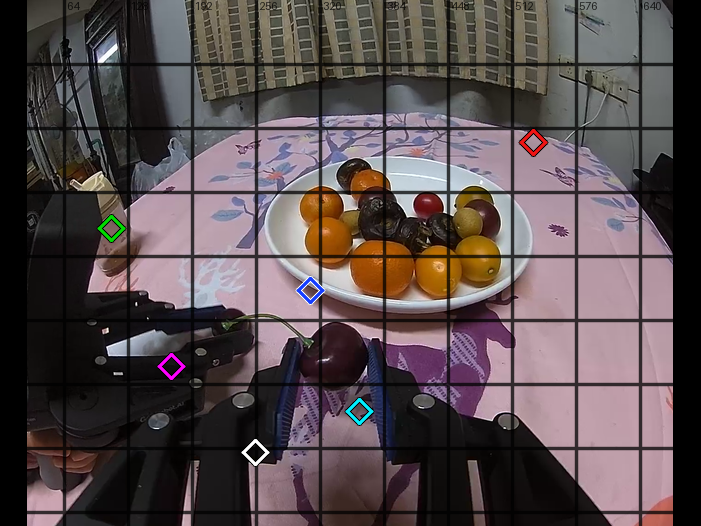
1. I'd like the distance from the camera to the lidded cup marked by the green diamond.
10.0 inches
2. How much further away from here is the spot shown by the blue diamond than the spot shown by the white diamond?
6.6 inches
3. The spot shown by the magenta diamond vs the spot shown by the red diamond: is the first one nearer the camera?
yes
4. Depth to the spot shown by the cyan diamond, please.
6.1 inches
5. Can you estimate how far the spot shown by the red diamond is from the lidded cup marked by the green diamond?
29.4 inches
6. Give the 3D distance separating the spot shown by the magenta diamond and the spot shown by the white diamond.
3.7 inches
